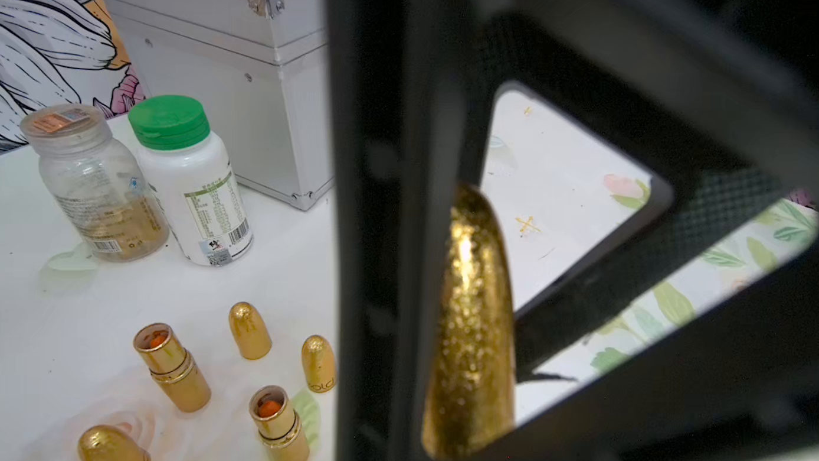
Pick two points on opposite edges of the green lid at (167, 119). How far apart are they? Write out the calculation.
Actual size ≈ 3.7 cm
Edge pixels: (160, 95), (177, 149)
Apparent size = sqrt((177 - 160)^2 + (149 - 95)^2) = 57 px
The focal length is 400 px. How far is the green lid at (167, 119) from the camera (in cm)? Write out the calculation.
Distance from the camera = focal length * actual size / apparent size = 400 * 3.7 / 57 = 26.0 cm
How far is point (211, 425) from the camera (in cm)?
23.2
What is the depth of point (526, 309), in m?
0.077
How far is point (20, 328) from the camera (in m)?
0.258
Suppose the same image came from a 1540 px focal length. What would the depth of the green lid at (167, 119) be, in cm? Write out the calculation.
Distance from the camera = focal length * actual size / apparent size = 1540 * 3.7 / 57 = 100.0 cm
